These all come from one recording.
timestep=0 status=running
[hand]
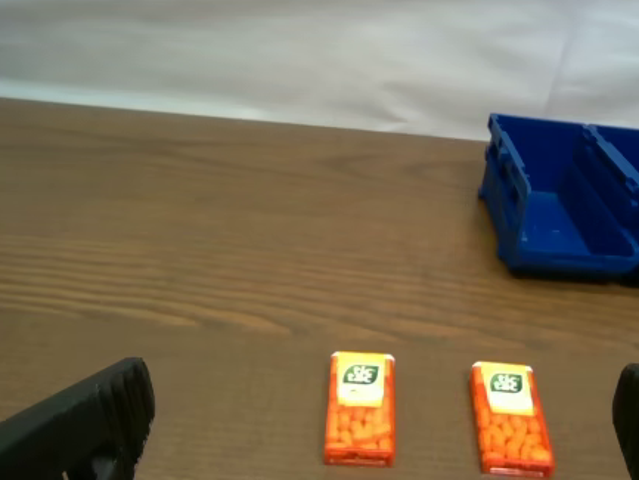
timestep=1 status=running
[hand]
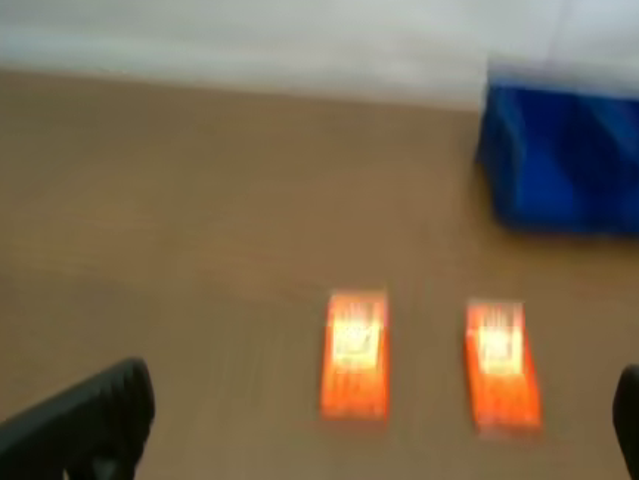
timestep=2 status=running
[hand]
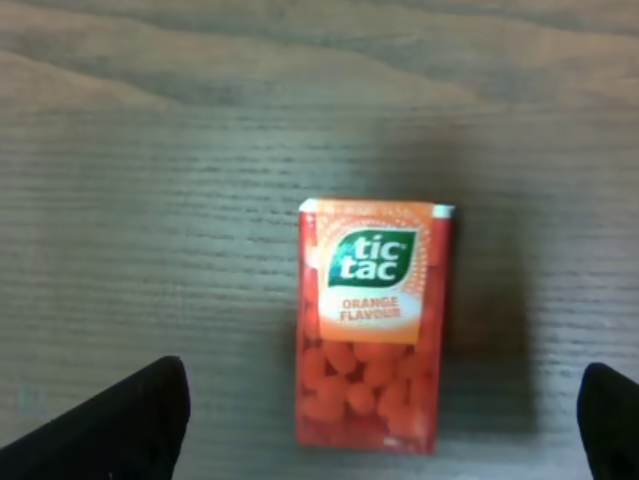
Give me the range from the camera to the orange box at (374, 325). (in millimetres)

117 mm

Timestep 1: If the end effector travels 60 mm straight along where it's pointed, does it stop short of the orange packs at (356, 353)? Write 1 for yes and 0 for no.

1

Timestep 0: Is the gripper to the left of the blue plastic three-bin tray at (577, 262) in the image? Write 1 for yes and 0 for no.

1

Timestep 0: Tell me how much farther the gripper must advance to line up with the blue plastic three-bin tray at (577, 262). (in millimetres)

246 mm

